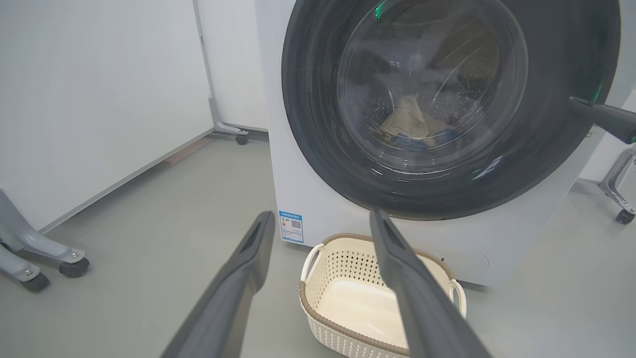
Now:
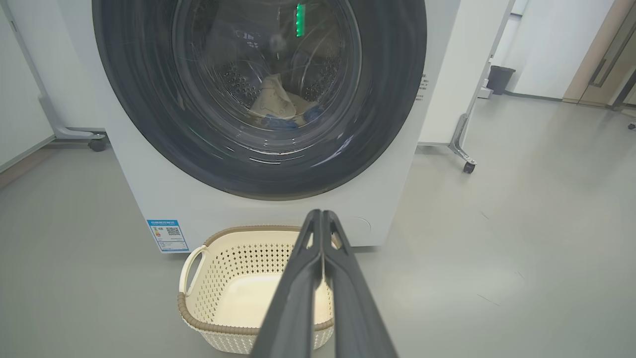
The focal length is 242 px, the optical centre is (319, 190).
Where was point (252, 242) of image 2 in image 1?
[361, 250]
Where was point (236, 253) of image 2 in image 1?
[344, 257]
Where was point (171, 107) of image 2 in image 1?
[320, 122]
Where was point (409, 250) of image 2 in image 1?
[525, 301]
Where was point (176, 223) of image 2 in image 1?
[300, 218]
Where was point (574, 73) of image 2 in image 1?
out of view
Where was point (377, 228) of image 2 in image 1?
[495, 268]
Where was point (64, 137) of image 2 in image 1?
[220, 130]
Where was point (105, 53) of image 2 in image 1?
[280, 75]
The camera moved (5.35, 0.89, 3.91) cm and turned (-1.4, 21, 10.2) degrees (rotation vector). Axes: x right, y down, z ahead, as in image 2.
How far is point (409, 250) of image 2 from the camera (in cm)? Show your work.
Match in image 1: (525, 301)
Lens distortion: too large to triangulate
Depth ≈ 77.8 cm
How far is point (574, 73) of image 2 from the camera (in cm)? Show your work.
Match in image 1: out of view, so can't triangulate
Depth ≈ 234.3 cm
